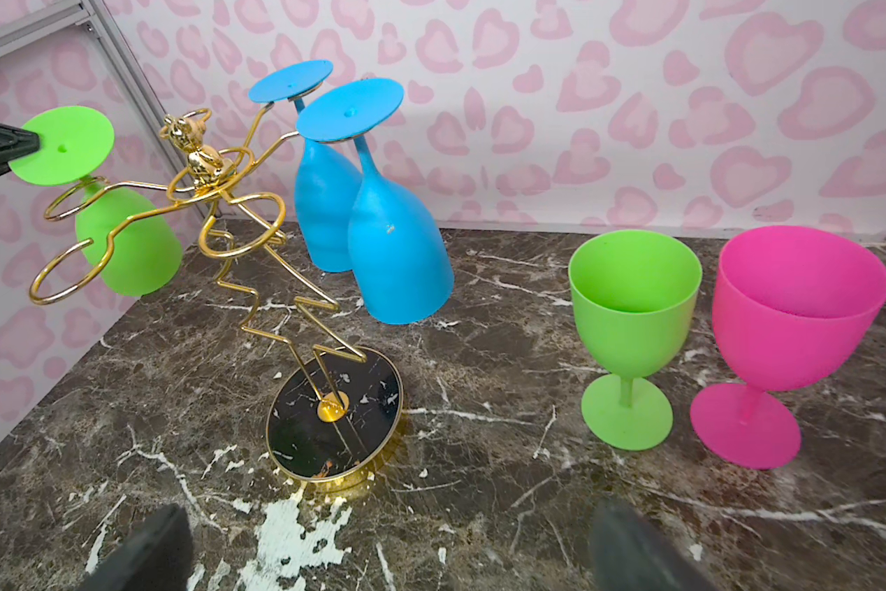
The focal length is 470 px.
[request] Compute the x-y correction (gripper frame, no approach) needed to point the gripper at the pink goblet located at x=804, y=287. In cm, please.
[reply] 29.9 cm to the right, 7.6 cm down
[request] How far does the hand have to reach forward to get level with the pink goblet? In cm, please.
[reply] 22.4 cm
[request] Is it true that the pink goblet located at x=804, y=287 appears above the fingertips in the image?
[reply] yes
